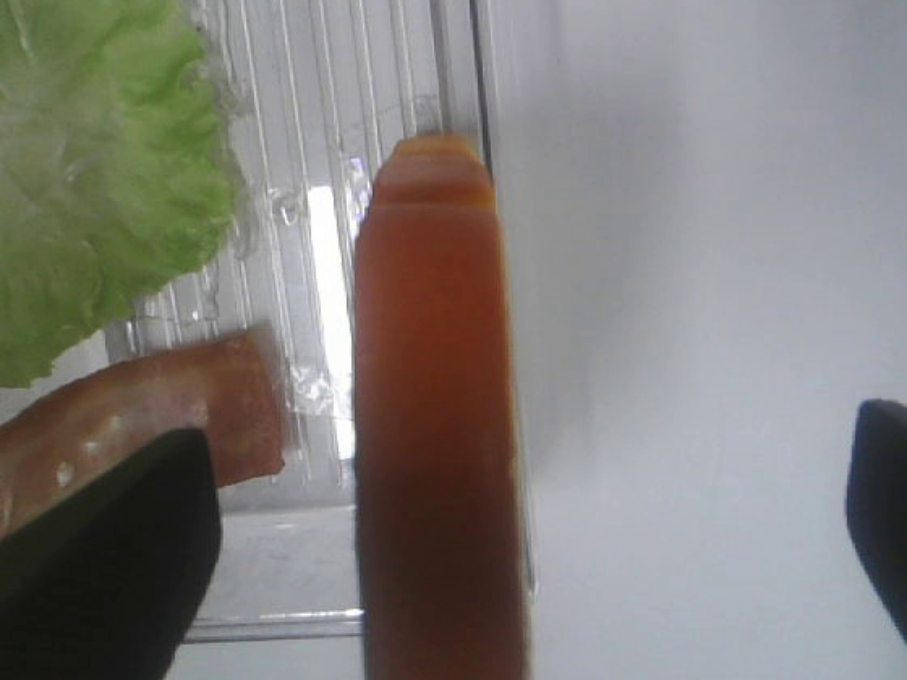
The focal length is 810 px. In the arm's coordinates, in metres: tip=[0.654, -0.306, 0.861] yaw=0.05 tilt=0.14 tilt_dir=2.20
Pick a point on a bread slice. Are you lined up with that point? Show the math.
Bread slice: at (430, 439)
Going straight down, the gripper lands at: (520, 473)
Gap right in the image ~ -0.009 m
Gap up in the image ~ 0.016 m
Image right, in the arm's axes = (cos(yaw), sin(yaw)) = (cos(0.05), sin(0.05)) = (0.999, 0.050)
Image up, in the arm's axes = (-sin(yaw), cos(yaw)) = (-0.050, 0.999)
Move = gap right * image right + gap up * image up = -0.009 * (0.999, 0.050) + 0.016 * (-0.050, 0.999) = (-0.010, 0.016) m
Target = tip + move = (0.654, -0.306) + (-0.010, 0.016) = (0.644, -0.290) m
Length of the move = sqrt((-0.010)**2 + 0.016**2) = 0.019 m
Lined up (within 0.02 m)? 0.019 < 0.02, so yes
